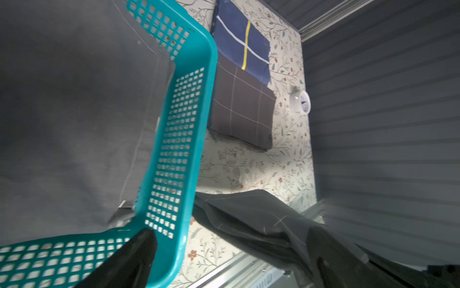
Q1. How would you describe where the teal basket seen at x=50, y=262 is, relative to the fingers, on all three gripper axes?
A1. 7.6 inches left, then 3.8 inches down, then 1.5 inches forward

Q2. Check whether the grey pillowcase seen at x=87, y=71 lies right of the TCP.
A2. no

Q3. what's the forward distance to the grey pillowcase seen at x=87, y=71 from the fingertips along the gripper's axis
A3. about 4.9 inches

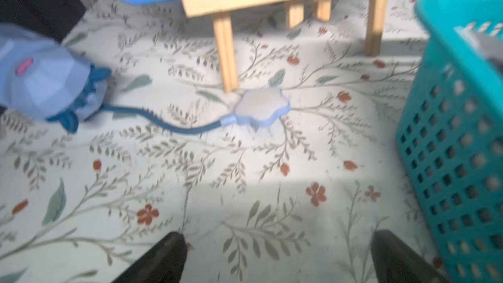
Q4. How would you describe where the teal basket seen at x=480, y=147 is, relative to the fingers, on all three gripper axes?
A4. 3.8 inches right, then 1.5 inches up, then 0.7 inches forward

